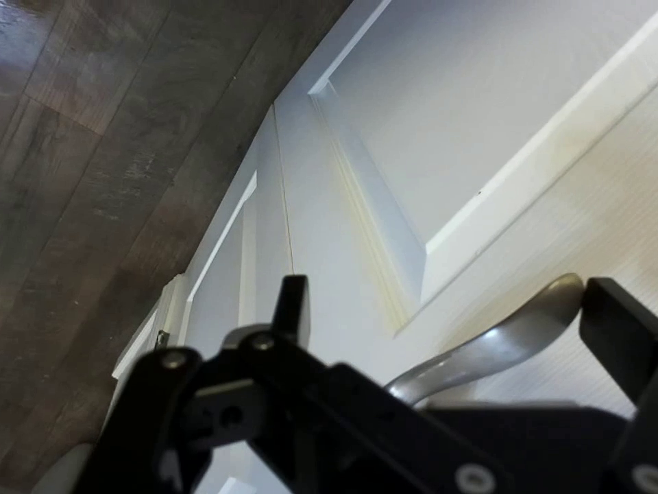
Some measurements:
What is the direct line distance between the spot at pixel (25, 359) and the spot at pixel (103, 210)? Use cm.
46.2 centimetres
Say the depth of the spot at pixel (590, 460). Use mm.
82 millimetres
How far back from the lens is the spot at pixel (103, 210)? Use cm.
111.8 centimetres
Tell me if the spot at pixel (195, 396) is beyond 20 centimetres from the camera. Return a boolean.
False
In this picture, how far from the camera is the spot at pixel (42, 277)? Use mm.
1174 millimetres
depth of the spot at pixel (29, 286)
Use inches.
46.5 inches
